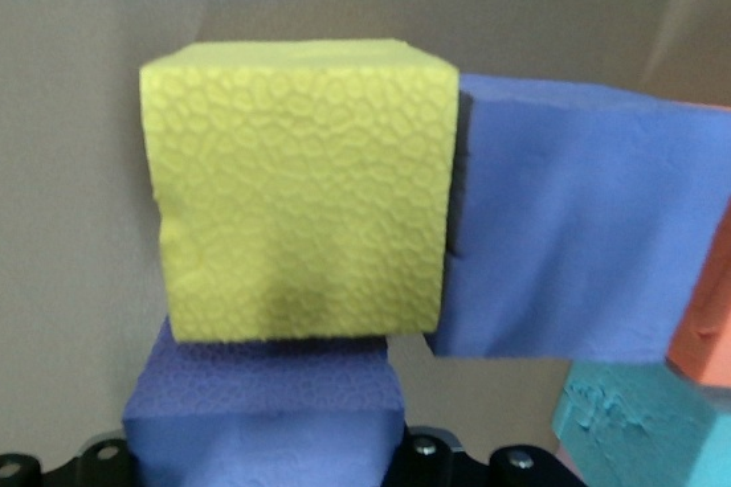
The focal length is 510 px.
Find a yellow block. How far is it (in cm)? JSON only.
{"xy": [298, 191], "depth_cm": 9.9}
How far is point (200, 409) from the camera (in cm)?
10.8
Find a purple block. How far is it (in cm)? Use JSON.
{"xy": [266, 440], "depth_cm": 11.0}
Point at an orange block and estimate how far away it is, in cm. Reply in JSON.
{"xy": [705, 312], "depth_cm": 12.5}
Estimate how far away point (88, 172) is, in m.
0.160
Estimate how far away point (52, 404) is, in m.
0.193
